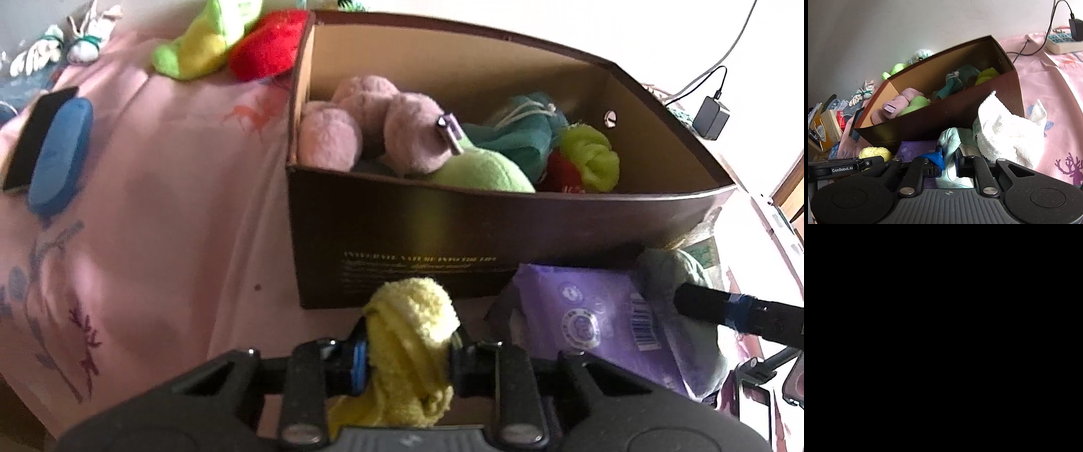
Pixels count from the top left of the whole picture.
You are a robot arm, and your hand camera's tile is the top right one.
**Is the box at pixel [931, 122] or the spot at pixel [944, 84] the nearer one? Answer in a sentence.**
Measured from the camera, the closer of the box at pixel [931, 122] and the spot at pixel [944, 84] is the box at pixel [931, 122].

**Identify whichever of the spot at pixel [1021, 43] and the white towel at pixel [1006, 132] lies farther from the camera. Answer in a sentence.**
Of the spot at pixel [1021, 43] and the white towel at pixel [1006, 132], the one farther from the camera is the spot at pixel [1021, 43].

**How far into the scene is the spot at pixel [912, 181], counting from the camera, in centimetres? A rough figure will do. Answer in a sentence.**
From the lens, the spot at pixel [912, 181] is about 6 centimetres away.

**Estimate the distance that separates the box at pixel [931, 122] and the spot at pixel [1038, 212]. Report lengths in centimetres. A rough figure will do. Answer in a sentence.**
A string stretched from the box at pixel [931, 122] to the spot at pixel [1038, 212] would measure 17 centimetres.

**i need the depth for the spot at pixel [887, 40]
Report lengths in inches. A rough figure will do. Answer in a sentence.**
Relative to the camera, the spot at pixel [887, 40] sits at a depth of 23 inches.

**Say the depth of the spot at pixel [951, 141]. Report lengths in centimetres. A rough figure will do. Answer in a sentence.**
The spot at pixel [951, 141] has a depth from the camera of 13 centimetres.

